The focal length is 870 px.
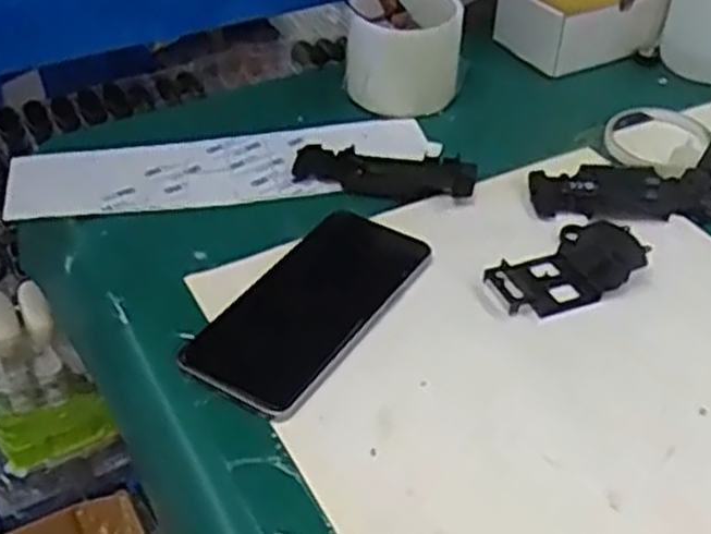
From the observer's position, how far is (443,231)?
552 millimetres

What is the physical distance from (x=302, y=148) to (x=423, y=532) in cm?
31.5

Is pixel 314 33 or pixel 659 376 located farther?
pixel 314 33

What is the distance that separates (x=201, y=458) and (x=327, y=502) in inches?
2.88

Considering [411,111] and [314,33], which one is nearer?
[411,111]

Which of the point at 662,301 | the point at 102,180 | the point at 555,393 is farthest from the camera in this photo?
the point at 102,180

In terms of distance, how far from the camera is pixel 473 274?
1.704 ft

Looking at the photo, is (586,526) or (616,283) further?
(616,283)

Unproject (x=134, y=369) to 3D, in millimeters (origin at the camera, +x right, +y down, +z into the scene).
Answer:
(-123, 57, 484)

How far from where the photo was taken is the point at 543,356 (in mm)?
482

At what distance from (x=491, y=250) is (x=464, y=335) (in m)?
0.070

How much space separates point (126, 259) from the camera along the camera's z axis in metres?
0.524

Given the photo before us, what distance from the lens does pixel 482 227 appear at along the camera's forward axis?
557 millimetres

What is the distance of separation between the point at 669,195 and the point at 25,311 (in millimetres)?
537

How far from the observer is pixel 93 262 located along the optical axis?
0.534 m

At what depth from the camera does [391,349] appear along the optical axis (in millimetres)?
482

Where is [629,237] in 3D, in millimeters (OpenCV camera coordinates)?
(168, -18, 531)

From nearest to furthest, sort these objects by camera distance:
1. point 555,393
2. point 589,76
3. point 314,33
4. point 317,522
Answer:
point 317,522 < point 555,393 < point 589,76 < point 314,33

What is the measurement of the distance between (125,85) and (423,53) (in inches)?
19.63

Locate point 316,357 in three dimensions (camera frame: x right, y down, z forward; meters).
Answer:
(-0.021, 0.050, 0.473)

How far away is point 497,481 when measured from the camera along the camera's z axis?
0.420 metres

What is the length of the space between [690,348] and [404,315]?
0.161 m

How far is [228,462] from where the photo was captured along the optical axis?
0.423 meters
